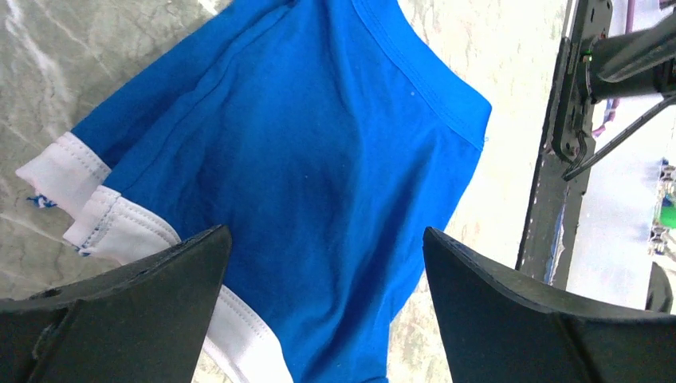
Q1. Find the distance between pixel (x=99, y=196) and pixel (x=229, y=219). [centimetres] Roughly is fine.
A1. 5 centimetres

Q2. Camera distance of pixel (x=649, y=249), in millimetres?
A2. 645 millimetres

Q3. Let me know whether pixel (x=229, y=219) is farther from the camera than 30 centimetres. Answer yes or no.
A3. No

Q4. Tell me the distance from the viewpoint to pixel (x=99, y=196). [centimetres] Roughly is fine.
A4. 11 centimetres

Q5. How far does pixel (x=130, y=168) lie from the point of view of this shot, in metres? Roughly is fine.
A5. 0.12 metres

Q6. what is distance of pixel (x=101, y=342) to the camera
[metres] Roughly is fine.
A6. 0.07 metres

